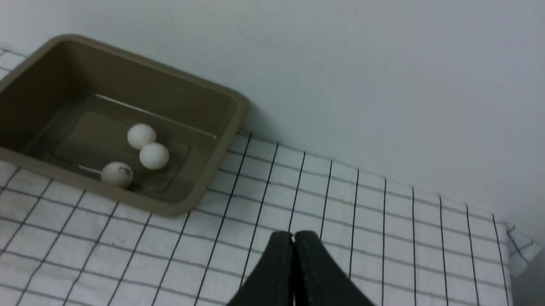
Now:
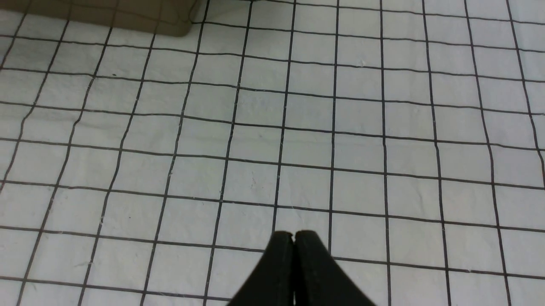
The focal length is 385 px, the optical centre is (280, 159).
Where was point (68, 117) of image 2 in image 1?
[69, 275]
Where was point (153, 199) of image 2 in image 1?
out of view
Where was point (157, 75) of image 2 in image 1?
[146, 249]
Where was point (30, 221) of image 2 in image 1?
out of view
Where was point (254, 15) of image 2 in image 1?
[230, 207]
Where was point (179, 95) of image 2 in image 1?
[160, 269]
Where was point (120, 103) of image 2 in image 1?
[113, 269]
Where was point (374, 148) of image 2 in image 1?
out of view
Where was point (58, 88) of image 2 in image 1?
[66, 249]
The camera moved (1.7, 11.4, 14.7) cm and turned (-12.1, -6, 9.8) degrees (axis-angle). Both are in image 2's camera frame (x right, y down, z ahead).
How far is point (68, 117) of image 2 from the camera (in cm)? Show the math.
Same point in image 1: (69, 275)
Lens distortion: small
Corrected for the turn = (69, 275) rotated by (12.1, 6, -9.8) degrees = (141, 215)
Shift in y = 215 − 117 = 98 px
Pixels from centre = 215 − 159 = 56 px
Depth = (focal length × move down − pixels from centre × move ahead) / shift = (385 × 11.4 − 56 × 14.7) / 98 = (4389 − 823.2) / 98 = 3565.8 / 98 = 36.4 cm
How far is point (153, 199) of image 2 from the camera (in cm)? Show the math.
Same point in image 1: out of view, so can't triangulate
Depth by eye ≈ 33.4 cm
